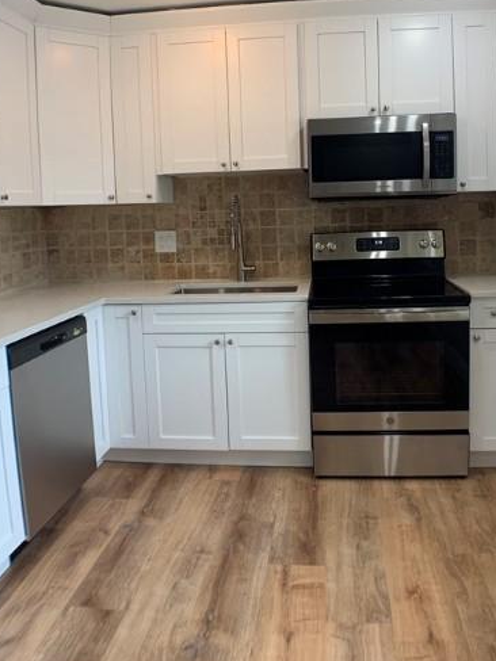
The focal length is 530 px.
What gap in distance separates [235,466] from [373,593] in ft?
3.52

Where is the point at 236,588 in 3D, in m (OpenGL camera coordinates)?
(-0.03, -0.87, -1.95)

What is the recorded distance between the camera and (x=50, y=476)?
2.30 m

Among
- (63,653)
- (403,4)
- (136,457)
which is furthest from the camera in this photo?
(136,457)

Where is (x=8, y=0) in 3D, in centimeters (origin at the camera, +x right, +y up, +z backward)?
(-108, 150, -231)

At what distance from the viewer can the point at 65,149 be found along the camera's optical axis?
271cm

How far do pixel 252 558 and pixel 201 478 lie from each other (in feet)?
2.23

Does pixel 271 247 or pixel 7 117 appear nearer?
pixel 7 117

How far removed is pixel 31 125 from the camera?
8.53 feet

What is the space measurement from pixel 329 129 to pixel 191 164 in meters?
0.76

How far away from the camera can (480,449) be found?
256 centimetres

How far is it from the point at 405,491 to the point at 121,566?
124 centimetres

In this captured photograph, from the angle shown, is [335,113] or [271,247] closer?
[335,113]

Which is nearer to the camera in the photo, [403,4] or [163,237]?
[403,4]

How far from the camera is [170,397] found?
2.74 meters

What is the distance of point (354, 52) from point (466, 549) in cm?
225

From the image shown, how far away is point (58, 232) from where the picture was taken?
327 centimetres

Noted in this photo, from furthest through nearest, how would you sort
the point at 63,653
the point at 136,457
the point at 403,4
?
1. the point at 136,457
2. the point at 403,4
3. the point at 63,653

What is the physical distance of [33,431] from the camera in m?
2.18

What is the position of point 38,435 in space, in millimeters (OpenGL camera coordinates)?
(-816, -398, -2215)

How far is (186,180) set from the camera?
3063mm

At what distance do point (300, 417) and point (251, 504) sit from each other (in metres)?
0.45

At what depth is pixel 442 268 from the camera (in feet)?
9.02
